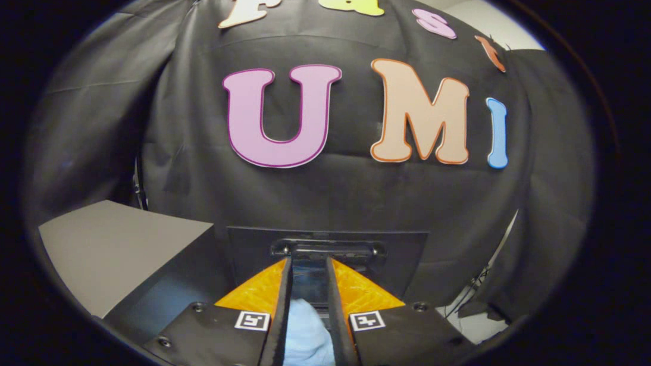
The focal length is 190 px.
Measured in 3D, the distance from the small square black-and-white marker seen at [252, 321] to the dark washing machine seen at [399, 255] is 30 cm.
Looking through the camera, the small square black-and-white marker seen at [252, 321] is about 6 cm away.
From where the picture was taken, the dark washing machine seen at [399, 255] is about 30 cm away.
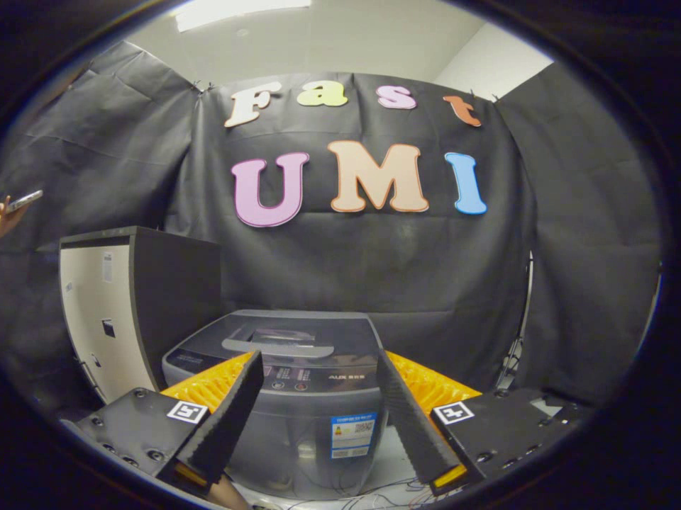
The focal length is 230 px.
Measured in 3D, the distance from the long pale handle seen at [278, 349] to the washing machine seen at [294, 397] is 12 cm.
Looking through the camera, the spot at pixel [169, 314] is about 33 cm away.
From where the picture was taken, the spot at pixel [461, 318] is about 73 cm away.
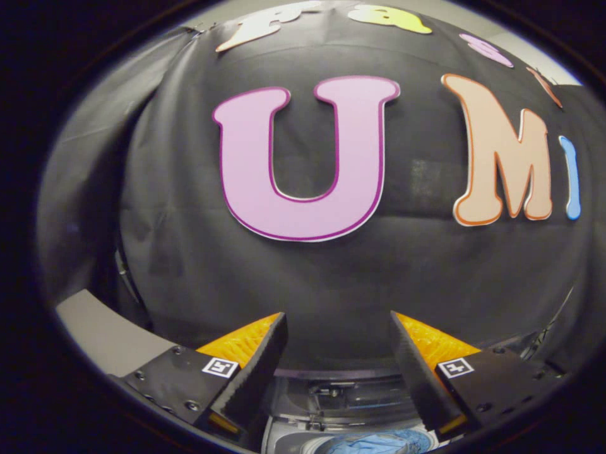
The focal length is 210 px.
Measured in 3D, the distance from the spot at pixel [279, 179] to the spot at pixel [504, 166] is 36 cm.
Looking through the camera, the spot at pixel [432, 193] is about 25 cm away.
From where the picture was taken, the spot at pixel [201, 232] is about 37 cm away.
